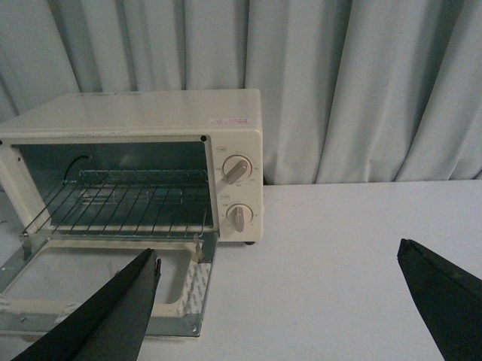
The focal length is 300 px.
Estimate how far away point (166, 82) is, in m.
0.524
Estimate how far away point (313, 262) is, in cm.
45.0
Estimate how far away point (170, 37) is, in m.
0.485
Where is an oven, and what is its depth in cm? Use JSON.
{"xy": [111, 176], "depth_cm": 56.6}
